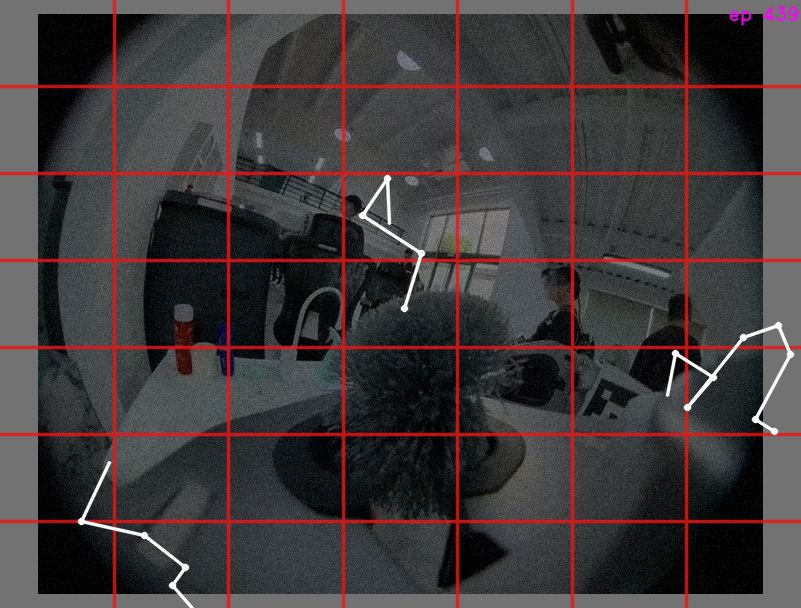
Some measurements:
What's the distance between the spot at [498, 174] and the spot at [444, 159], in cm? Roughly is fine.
155

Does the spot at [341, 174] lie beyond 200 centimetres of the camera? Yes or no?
yes

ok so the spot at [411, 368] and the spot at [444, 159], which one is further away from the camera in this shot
spot at [444, 159]

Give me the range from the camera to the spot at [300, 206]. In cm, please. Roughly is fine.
411

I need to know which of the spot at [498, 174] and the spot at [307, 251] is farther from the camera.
spot at [498, 174]

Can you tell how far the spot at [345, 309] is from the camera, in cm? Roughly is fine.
93

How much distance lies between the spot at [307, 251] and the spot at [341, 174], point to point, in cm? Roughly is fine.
566

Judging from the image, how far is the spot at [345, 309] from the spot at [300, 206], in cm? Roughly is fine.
494

